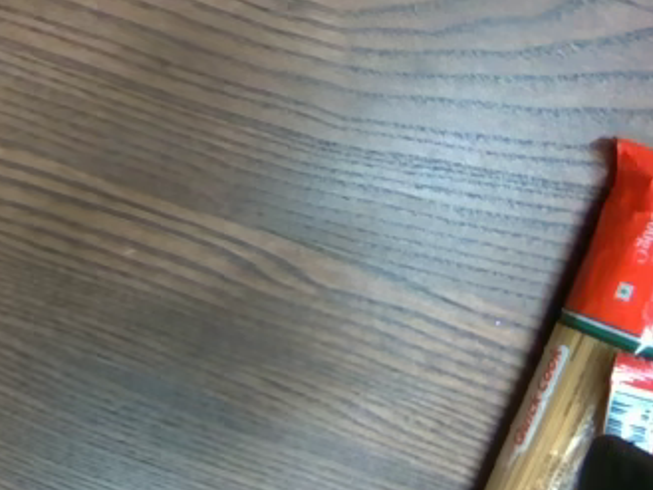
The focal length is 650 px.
Estimate the distance from the camera to the point at (503, 14).
Answer:
roughly 25.1 centimeters
Compute the depth of the point at (513, 50) in camera coordinates.
Answer:
roughly 25.2 centimeters
What's the distance from my viewpoint to the point at (536, 191)?
Answer:
roughly 25.8 centimeters
Distance of the point at (50, 366) from the lens?
Answer:
roughly 24.6 centimeters
How far are the point at (513, 50) and the point at (503, 14) from each other?
Answer:
roughly 1.4 centimeters
How far back from the lens is the point at (231, 96)?
Answer:
roughly 24.3 centimeters
